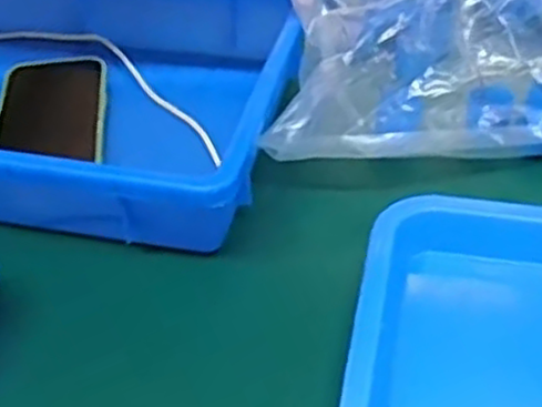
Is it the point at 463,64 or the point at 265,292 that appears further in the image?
the point at 463,64

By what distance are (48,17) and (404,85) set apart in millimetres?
318

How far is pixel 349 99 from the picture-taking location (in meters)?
0.512

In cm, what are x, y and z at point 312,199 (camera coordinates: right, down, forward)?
(2.6, -0.3, 52.9)

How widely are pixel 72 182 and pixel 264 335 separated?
13.7cm

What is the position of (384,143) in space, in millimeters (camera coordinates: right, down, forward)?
(68, -36, 493)

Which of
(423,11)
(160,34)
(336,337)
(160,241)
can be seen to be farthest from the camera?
(160,34)

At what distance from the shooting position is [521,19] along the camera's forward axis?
0.520 meters

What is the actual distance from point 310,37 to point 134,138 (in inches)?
5.48

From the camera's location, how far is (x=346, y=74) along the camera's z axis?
1.692 feet

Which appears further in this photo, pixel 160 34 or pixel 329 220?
pixel 160 34

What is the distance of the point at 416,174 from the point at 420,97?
0.188ft

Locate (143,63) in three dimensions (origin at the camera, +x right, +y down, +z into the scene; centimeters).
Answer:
(-10.4, -11.3, 67.5)

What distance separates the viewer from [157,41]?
0.668 m

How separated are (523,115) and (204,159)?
0.209 meters

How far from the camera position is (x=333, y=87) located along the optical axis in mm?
518

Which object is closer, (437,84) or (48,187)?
(48,187)

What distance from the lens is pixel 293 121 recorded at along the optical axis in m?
0.515

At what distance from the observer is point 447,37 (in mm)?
523

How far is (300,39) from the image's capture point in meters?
0.541

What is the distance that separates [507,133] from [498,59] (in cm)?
4.7

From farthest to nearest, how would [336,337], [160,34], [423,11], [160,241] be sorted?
[160,34] > [423,11] > [160,241] > [336,337]

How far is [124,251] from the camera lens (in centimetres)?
47.0
